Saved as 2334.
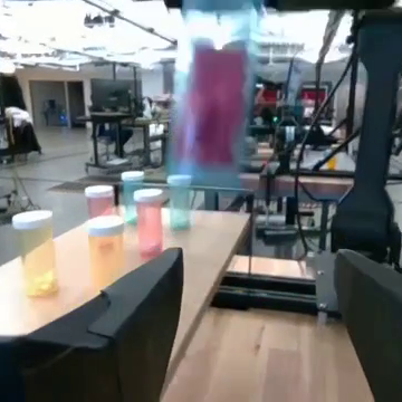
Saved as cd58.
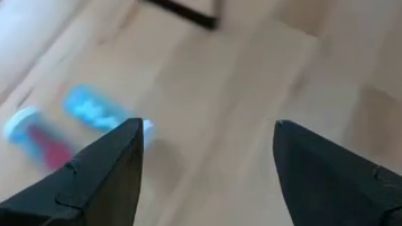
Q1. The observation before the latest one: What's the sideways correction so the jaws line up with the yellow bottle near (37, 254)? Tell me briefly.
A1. My estimate is 156mm left.

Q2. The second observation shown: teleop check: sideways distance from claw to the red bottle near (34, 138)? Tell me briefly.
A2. About 112mm left.

